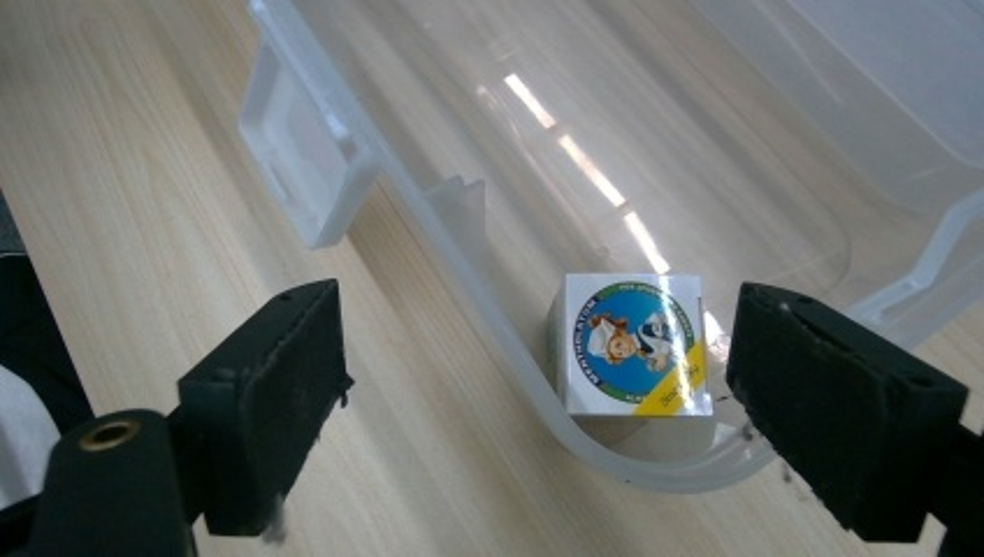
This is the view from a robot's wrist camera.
- the small carton located at [627, 316] width (real) (mm): 46
- the small carton located at [627, 316] distance from viewpoint (mm): 160
